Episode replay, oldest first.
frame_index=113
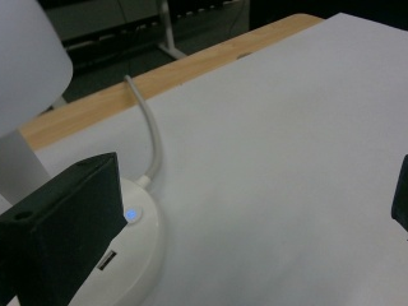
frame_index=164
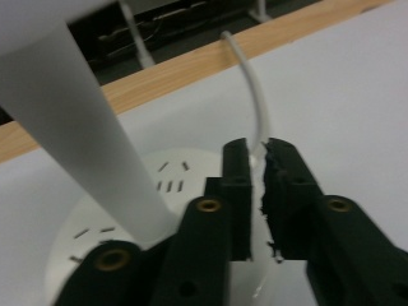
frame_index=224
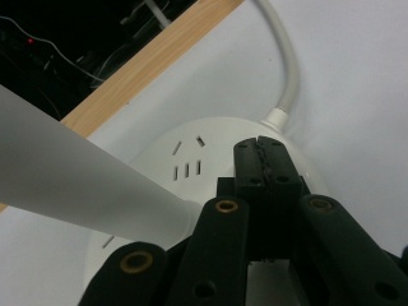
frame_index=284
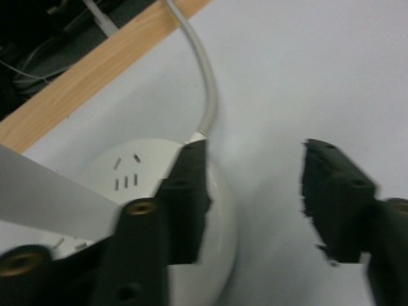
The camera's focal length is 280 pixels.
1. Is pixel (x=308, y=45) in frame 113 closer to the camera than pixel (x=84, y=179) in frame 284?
No.
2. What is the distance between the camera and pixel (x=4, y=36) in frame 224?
53.0 inches.
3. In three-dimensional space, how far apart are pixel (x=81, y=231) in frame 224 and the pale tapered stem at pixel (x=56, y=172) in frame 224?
5.6 inches.
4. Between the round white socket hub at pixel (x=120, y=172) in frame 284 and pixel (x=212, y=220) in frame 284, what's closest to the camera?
Pixel (x=212, y=220) in frame 284.
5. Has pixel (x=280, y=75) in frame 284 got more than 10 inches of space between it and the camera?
No.
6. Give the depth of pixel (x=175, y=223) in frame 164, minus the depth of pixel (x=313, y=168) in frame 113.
-4.9 inches.
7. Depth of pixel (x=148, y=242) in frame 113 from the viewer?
7.3 inches.
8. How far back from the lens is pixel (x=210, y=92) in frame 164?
10.1 inches.
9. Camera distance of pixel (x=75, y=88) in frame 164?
2.9 inches.
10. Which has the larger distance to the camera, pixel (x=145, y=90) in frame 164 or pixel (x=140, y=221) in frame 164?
Pixel (x=145, y=90) in frame 164.
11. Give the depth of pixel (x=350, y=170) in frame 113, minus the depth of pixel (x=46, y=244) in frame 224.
1.7 inches.
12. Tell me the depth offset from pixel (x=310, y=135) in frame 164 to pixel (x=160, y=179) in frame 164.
-1.4 inches.
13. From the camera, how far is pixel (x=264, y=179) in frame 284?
6.6 inches.
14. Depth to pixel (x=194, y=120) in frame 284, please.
8.2 inches.
